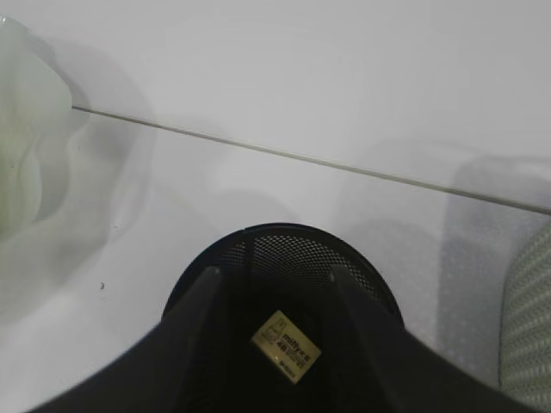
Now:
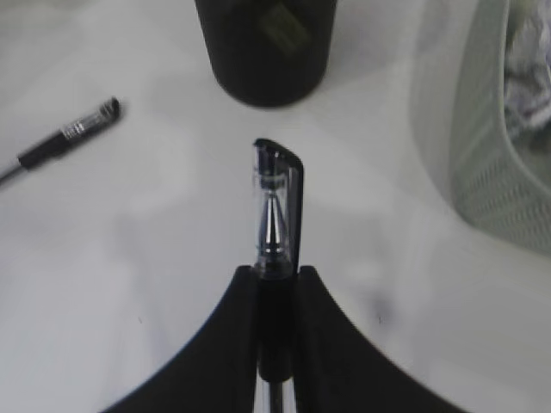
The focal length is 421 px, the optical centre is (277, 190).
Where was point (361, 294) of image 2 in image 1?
out of view
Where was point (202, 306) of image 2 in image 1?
out of view
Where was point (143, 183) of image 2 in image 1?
out of view
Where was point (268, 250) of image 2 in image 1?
moved
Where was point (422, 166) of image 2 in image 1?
out of view
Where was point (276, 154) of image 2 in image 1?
moved
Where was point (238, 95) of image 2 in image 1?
out of view
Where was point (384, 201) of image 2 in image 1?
out of view
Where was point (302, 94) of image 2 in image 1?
out of view
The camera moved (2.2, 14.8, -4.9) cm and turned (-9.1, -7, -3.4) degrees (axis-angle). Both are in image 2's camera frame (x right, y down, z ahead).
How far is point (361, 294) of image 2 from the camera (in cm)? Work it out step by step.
Same point in image 1: out of view, so can't triangulate
Depth ~ 24.1 cm
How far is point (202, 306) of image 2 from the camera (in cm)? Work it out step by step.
Same point in image 1: out of view, so can't triangulate
Depth ~ 24.0 cm
